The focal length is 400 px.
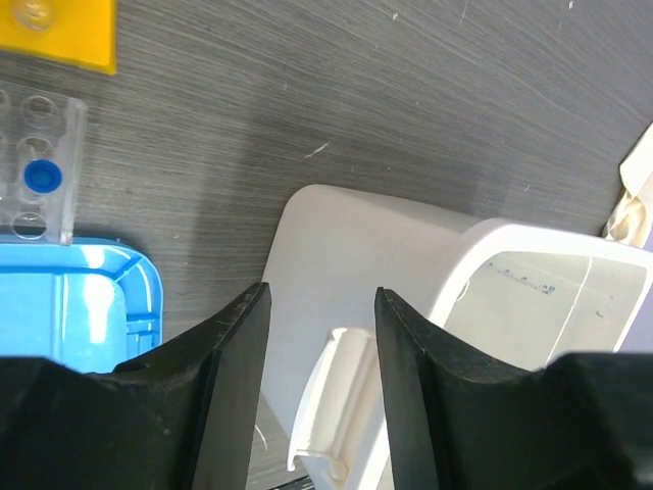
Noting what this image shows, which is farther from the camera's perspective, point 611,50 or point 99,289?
point 611,50

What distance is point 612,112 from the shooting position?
58.8cm

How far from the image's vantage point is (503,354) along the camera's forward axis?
18.33 inches

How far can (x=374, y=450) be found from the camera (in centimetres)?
19.3

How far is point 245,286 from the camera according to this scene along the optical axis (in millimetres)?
330

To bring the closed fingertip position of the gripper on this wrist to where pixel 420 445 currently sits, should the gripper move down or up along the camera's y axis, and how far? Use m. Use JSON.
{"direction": "down", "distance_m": 0.021}

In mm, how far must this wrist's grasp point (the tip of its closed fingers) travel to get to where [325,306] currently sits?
106

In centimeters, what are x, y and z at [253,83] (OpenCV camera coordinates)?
(-5.0, -11.2, 27.3)

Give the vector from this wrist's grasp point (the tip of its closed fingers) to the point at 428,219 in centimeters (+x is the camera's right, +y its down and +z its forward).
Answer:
(5.9, -3.2, 7.6)

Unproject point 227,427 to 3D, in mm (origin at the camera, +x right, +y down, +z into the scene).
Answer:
(-21, 38, 84)

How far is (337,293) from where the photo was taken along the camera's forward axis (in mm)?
247

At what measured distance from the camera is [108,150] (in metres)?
0.238

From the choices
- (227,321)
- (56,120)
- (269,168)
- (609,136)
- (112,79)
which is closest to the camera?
(227,321)

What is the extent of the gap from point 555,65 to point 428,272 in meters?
0.417

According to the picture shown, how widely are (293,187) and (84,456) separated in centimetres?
28.9

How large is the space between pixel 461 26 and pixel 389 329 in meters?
0.351

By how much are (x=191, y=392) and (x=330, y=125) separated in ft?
0.937

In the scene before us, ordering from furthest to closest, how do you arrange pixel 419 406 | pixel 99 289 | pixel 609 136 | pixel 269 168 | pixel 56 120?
pixel 609 136
pixel 269 168
pixel 99 289
pixel 56 120
pixel 419 406

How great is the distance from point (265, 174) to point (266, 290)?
0.587 feet

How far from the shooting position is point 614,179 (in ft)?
2.238

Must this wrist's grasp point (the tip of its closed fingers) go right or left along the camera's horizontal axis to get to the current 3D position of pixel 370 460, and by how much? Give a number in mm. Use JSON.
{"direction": "right", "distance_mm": 24}

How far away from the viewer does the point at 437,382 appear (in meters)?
0.066

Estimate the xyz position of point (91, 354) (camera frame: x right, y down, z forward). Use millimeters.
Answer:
(-158, 73, 267)

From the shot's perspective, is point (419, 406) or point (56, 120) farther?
point (56, 120)

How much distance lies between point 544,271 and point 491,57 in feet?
0.748

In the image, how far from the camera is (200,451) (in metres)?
0.067

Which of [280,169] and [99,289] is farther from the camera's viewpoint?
[280,169]
